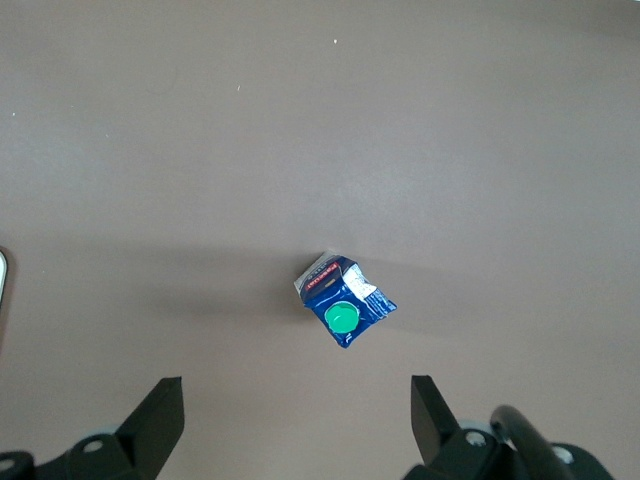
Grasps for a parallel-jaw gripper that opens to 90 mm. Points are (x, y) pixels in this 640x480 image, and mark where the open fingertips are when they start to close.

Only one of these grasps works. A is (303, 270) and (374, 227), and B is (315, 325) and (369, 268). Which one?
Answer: B

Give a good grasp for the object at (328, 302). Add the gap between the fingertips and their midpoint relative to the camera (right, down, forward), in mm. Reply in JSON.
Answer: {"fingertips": [[315, 328], [375, 272]], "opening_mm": 90, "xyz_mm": [25, 64, 420]}

